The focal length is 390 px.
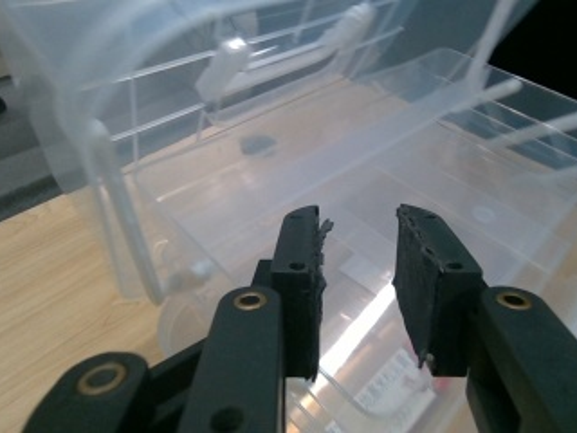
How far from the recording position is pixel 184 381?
6.8 cm

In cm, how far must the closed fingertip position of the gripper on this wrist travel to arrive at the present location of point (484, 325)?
5.0

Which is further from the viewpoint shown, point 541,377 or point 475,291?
point 475,291

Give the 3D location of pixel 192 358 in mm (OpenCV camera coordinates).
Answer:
(-17, 25, 70)

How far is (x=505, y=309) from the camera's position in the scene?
66 mm

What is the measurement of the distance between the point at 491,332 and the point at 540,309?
1.1cm

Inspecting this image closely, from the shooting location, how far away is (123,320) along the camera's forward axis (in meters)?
0.35

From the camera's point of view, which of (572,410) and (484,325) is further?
(484,325)

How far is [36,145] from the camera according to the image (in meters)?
1.52

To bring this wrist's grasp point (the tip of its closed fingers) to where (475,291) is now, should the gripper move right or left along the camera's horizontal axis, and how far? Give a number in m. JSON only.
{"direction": "right", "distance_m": 0.018}

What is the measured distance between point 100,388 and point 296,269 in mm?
39

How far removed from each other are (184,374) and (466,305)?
54mm

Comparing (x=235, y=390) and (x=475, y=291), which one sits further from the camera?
(x=475, y=291)

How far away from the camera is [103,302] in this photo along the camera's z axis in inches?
14.12

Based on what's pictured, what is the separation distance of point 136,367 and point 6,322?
36.1 cm

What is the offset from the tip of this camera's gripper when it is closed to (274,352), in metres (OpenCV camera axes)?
(-0.021, 0.013, -0.053)

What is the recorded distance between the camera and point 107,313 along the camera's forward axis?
0.35 metres

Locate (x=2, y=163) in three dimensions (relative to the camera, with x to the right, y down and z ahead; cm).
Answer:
(-99.1, -18.6, 143.8)

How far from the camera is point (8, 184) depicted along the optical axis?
1357 mm

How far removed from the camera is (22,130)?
1584 millimetres

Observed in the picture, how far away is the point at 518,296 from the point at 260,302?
0.05 meters

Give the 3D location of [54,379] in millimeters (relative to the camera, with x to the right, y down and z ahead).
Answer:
(-176, 124, 309)

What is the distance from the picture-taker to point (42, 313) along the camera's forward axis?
1.152 ft

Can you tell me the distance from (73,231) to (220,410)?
1.400ft
